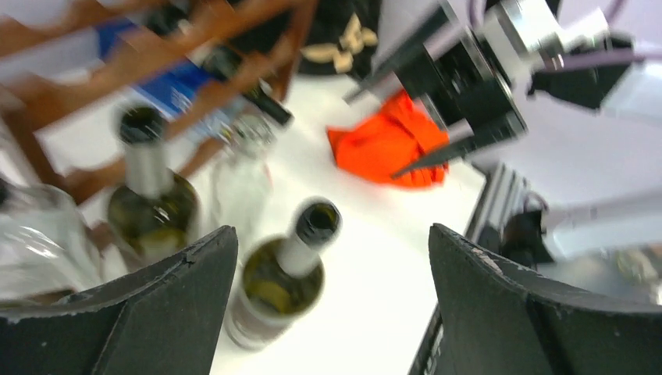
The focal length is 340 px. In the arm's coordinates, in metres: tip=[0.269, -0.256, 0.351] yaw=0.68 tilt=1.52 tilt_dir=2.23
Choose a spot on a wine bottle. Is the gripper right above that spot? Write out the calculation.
Wine bottle: pixel (279, 292)
Spot straight below the gripper: (252, 361)
Error right in the picture ≈ -0.001 m
Error up in the picture ≈ 0.020 m
Picture right, in the arm's axes = (cos(yaw), sin(yaw)) = (cos(0.68), sin(0.68)) = (0.778, 0.629)
Picture up, in the arm's axes = (-sin(yaw), cos(yaw)) = (-0.629, 0.778)
Move = error right × picture right + error up × picture up = -0.001 × (0.778, 0.629) + 0.020 × (-0.629, 0.778) = (-0.013, 0.015) m
New position = tip + move = (0.269, -0.256) + (-0.013, 0.015) = (0.256, -0.241) m
Distance to move = √((-0.013)² + 0.015²) = 0.01985 m
Lined up (within 0.02 m)? 0.01985 < 0.02, so yes
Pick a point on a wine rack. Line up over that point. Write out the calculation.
Wine rack: pixel (37, 101)
Spot straight below the gripper: (252, 361)
Error right in the picture ≈ -0.189 m
Error up in the picture ≈ 0.114 m
Picture right, in the arm's axes = (cos(yaw), sin(yaw)) = (cos(0.68), sin(0.68)) = (0.778, 0.629)
Picture up, in the arm's axes = (-sin(yaw), cos(yaw)) = (-0.629, 0.778)
Move = error right × picture right + error up × picture up = -0.189 × (0.778, 0.629) + 0.114 × (-0.629, 0.778) = (-0.219, -0.030) m
New position = tip + move = (0.269, -0.256) + (-0.219, -0.030) = (0.050, -0.286) m
Distance to move = √((-0.219)² + (-0.030)²) = 0.221 m
Lined up before the move (within 0.02 m)? 0.221 ≥ 0.02, so no
